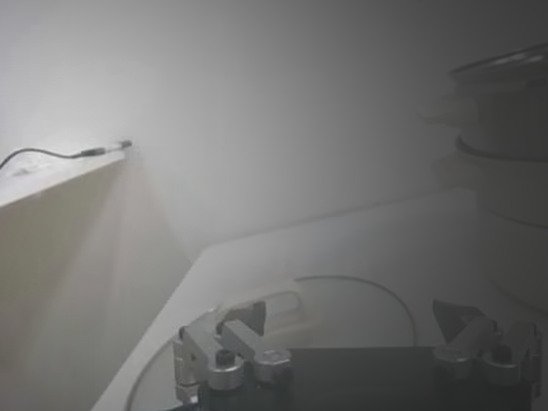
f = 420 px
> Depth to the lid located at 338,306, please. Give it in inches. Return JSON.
{"result_in": 18.3}
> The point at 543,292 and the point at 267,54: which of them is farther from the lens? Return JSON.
{"result": "point at 267,54"}
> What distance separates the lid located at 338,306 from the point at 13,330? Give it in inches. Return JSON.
{"result_in": 31.1}
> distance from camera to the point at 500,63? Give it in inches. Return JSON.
{"result_in": 17.5}
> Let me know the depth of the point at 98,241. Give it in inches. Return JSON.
{"result_in": 33.6}
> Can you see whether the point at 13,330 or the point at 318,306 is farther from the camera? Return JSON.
{"result": "point at 13,330"}
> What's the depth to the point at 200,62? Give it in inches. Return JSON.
{"result_in": 28.5}
